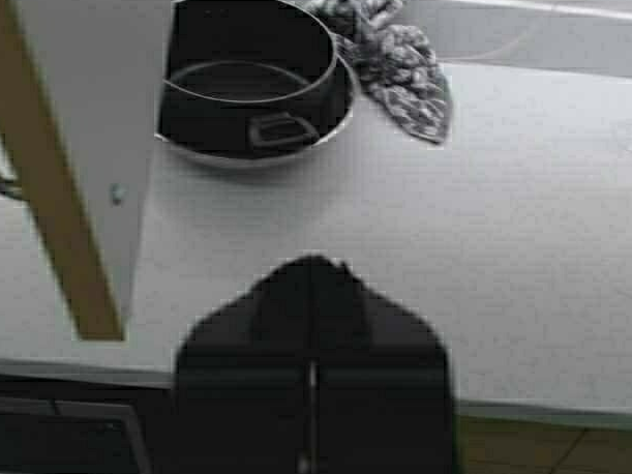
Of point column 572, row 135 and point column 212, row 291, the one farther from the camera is point column 572, row 135.
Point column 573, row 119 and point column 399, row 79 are 24.7 centimetres apart.
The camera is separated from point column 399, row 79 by 88.8 centimetres.
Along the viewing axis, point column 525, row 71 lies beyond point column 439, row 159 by 13.9 centimetres.
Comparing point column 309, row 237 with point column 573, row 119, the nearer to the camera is point column 309, row 237.
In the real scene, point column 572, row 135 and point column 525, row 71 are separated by 13.7 centimetres, point to point.
